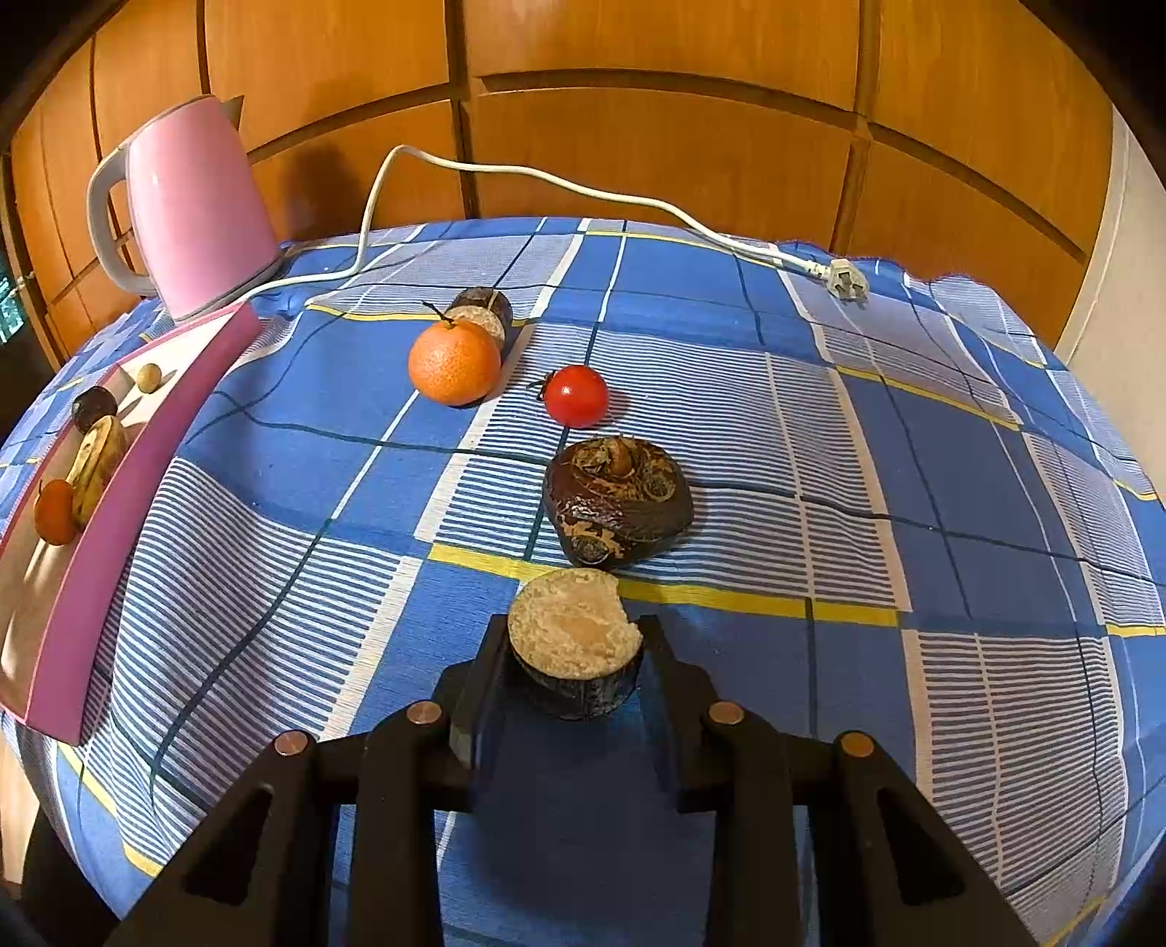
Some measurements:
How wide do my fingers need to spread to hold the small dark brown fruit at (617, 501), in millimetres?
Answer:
about 44 mm
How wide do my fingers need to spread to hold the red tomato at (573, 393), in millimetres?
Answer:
about 25 mm
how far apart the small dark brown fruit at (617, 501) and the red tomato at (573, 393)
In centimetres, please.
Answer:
about 6.1 cm
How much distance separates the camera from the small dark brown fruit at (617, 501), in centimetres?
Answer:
about 12.9 cm
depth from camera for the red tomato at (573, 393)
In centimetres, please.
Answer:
about 17.1 cm
